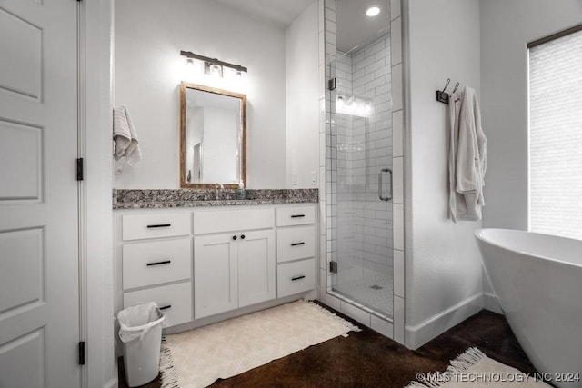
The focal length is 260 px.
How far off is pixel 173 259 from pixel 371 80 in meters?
2.17

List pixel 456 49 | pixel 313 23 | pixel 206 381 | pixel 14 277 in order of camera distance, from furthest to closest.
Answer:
pixel 313 23
pixel 456 49
pixel 206 381
pixel 14 277

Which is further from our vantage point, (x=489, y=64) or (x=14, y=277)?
(x=489, y=64)

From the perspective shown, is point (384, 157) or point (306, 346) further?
point (384, 157)

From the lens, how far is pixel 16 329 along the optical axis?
3.19 ft

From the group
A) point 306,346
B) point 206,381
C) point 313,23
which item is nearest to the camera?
point 206,381

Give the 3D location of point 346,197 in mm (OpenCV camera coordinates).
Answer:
(516, 34, 2438)

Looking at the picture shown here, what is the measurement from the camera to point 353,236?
2473 millimetres

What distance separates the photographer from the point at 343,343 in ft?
5.67

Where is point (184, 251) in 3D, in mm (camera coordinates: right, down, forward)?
(-718, 385, 1777)

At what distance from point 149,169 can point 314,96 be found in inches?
62.6

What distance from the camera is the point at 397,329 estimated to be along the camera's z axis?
68.2 inches

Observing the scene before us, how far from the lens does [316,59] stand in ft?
8.05

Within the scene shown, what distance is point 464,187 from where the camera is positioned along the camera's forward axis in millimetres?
1828

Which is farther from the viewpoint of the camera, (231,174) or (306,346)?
(231,174)

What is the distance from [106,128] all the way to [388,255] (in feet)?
6.53

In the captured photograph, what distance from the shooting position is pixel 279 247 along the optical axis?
2.20 m

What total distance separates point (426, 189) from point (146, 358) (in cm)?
193

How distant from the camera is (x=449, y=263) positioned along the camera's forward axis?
196 centimetres

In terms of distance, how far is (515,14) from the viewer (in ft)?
6.81

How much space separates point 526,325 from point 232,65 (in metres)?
2.87

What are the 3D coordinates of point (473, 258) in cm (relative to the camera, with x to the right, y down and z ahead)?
(149, 53, 217)

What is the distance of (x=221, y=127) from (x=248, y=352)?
1.88 m
